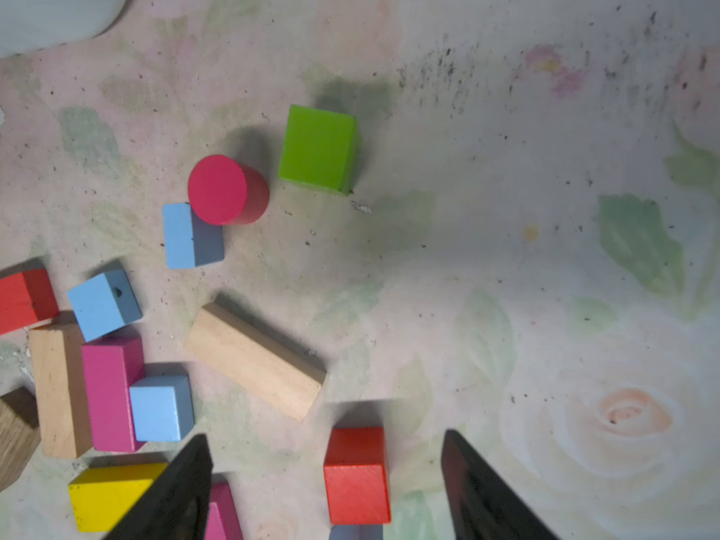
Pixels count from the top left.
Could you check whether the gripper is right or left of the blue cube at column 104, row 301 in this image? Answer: right
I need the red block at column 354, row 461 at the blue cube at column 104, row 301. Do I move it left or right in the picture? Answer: left
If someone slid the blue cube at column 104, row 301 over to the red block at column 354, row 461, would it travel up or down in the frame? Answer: down
